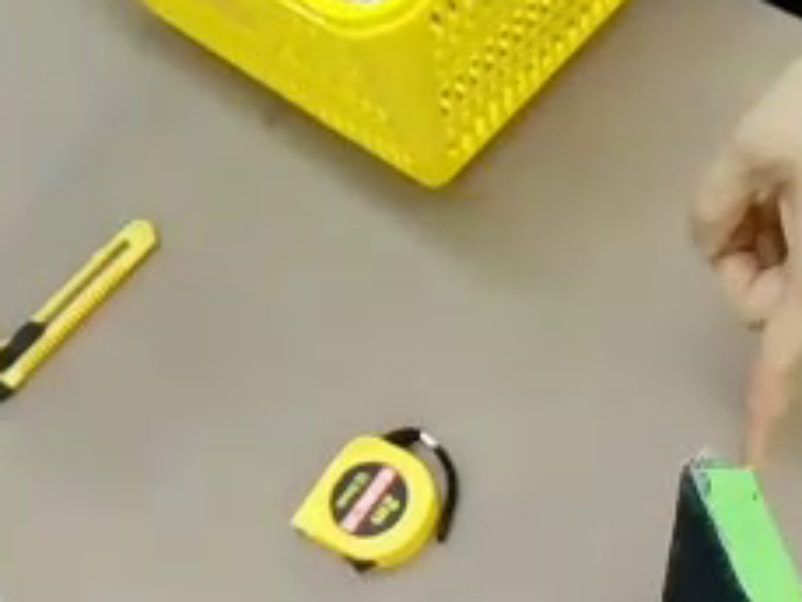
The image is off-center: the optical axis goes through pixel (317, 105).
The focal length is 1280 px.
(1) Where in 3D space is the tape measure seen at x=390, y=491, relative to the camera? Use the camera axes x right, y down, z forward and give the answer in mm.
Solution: [36, 180, 589]
